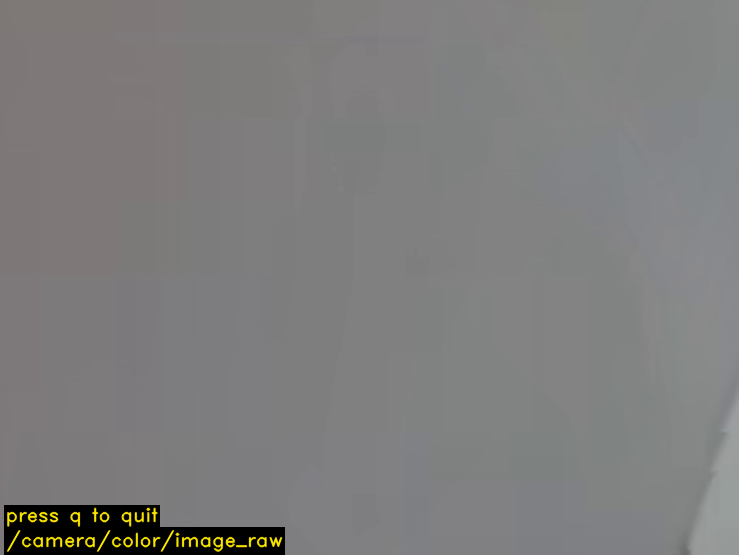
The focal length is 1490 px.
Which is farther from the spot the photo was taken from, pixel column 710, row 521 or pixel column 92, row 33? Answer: Pixel column 710, row 521.
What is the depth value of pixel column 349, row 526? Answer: 13.4 inches.
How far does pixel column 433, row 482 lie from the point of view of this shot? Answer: 14.3 inches.
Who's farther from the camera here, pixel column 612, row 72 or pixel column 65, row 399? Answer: Pixel column 612, row 72.
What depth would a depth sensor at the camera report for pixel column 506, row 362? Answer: 15.2 inches.
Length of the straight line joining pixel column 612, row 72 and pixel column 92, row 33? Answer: 7.1 inches.
